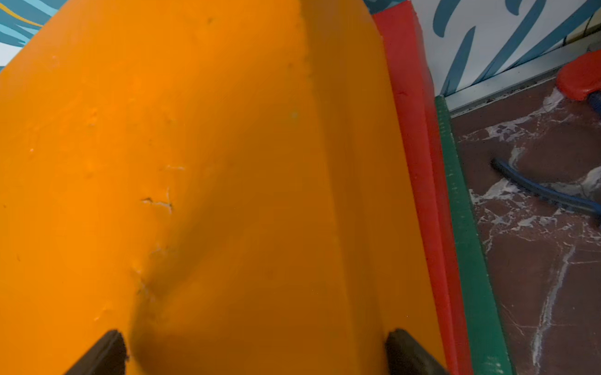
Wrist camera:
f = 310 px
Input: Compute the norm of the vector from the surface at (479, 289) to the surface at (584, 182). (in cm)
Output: 18.3
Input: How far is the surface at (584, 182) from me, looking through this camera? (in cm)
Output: 36.3
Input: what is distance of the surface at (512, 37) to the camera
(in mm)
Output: 386
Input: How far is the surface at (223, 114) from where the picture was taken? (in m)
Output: 0.085
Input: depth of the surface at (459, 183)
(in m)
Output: 0.300
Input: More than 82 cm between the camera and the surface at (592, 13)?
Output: nope
